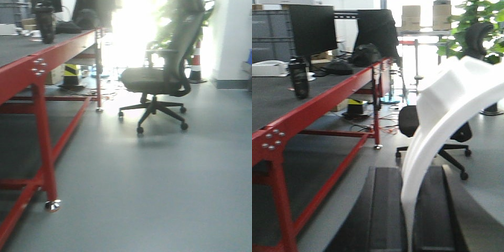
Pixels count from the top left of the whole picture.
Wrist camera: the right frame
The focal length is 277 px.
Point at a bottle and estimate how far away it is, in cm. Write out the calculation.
Location: (299, 77)
Endpoints: (294, 56), (305, 98)
Size in pixels = √((305 − 294)² + (98 − 56)²) = 43 px
Actual size ≈ 21.8 cm
Distance from the camera = focal length × actual size / size in pixels = 277 × 21.8 / 43 = 140.4 cm
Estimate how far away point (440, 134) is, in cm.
8.3
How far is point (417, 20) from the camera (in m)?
3.166
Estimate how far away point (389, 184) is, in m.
0.097
